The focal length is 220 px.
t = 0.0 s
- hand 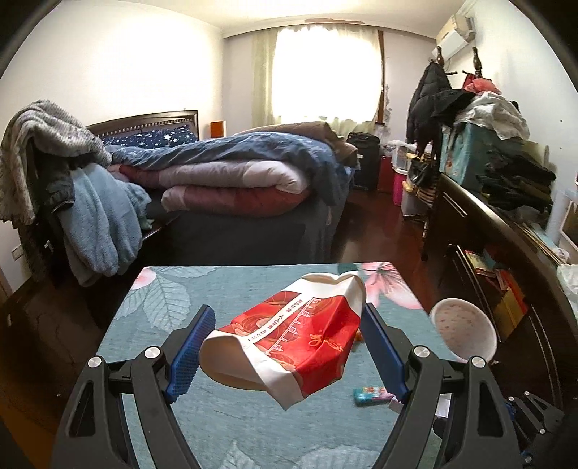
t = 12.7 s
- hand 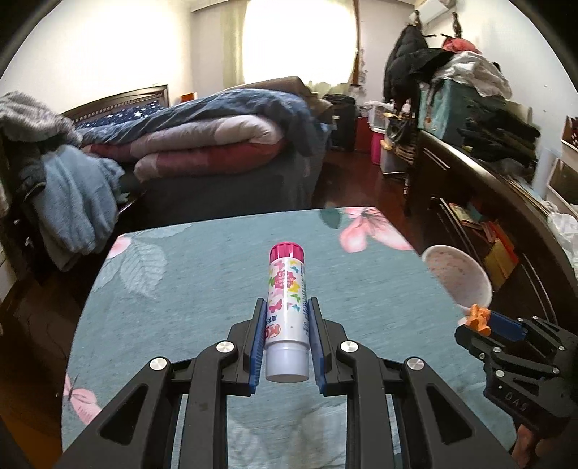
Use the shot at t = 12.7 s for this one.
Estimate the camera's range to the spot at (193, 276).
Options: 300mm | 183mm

300mm

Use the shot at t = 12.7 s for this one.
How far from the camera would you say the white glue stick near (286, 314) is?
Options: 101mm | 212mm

101mm

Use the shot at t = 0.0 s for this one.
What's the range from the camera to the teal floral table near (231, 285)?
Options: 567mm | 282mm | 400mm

400mm

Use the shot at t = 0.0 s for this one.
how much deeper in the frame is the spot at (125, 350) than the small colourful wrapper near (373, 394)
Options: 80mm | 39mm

39mm

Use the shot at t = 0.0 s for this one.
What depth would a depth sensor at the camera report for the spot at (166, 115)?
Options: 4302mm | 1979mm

1979mm

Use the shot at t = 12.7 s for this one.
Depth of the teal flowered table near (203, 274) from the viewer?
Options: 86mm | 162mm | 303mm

303mm

